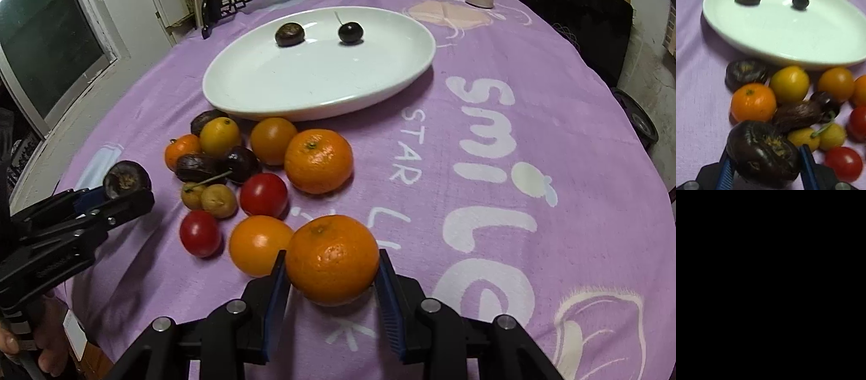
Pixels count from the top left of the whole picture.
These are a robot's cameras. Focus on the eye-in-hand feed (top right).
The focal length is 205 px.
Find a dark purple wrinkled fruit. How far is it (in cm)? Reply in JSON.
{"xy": [763, 160], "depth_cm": 9.5}
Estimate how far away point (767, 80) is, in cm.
19.8
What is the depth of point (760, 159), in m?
0.095
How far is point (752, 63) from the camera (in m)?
0.198
